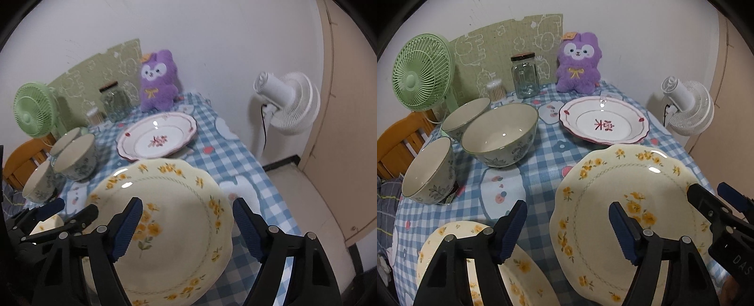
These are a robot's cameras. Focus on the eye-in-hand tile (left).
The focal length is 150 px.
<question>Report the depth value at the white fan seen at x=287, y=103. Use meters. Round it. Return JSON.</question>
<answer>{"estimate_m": 0.43}</answer>
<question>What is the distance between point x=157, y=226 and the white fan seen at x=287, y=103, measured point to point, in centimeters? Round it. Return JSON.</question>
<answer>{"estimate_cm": 58}</answer>
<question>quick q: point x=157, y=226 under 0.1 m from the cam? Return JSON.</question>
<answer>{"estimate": false}</answer>
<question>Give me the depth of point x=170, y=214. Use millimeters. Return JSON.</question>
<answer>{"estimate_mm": 183}</answer>
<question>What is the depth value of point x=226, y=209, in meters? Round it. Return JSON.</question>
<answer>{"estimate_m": 0.15}</answer>
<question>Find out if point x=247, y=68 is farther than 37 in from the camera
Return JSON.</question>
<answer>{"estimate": false}</answer>
